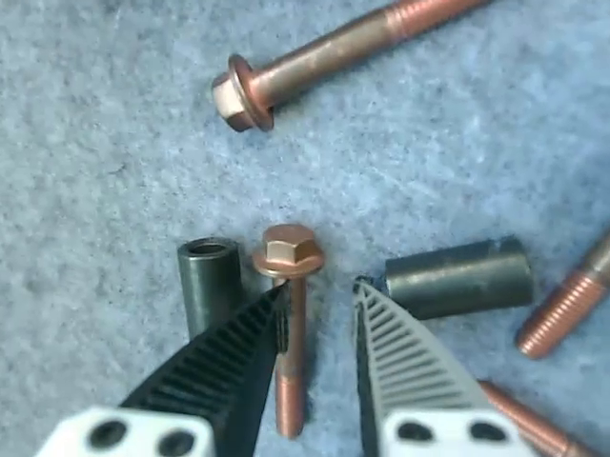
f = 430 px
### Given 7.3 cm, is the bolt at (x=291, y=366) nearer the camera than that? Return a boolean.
False

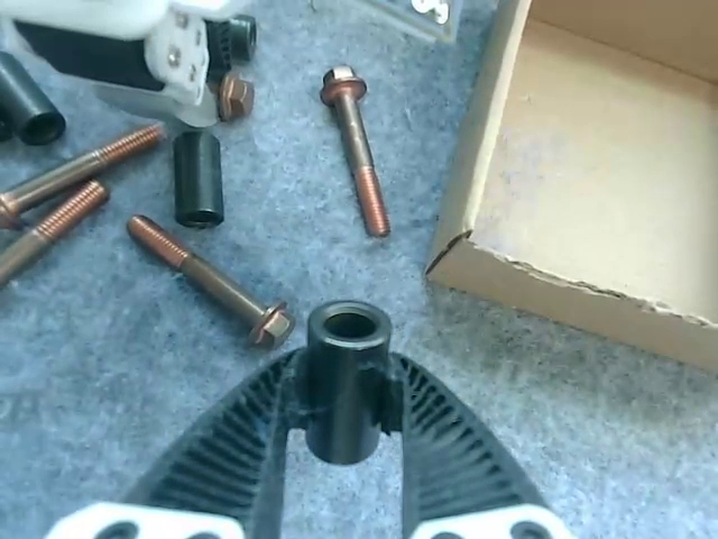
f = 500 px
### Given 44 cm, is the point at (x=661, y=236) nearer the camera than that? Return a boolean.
True

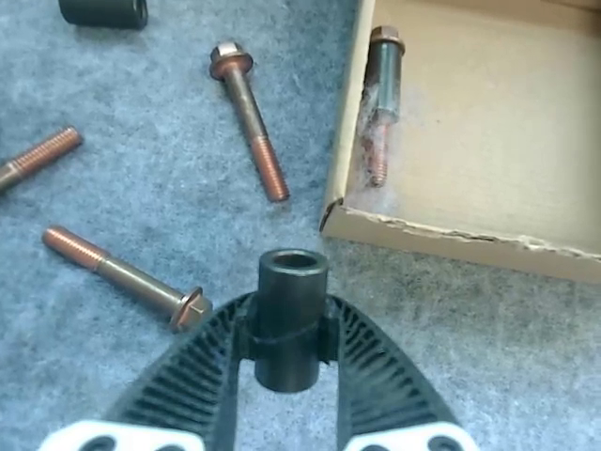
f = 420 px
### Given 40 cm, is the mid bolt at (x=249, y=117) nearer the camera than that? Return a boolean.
True

